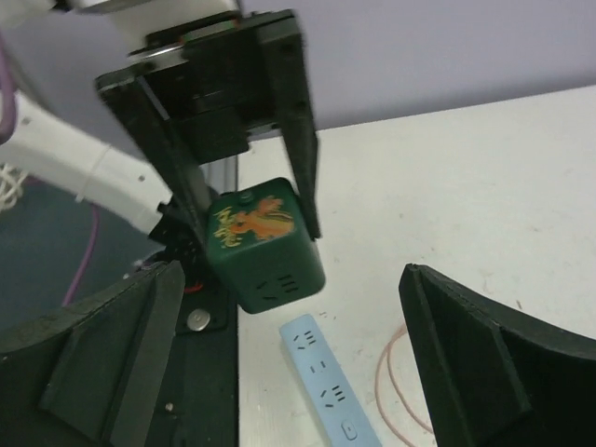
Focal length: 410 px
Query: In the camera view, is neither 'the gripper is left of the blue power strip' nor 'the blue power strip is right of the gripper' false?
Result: yes
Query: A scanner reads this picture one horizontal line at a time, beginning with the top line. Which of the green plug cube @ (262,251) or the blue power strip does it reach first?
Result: the green plug cube
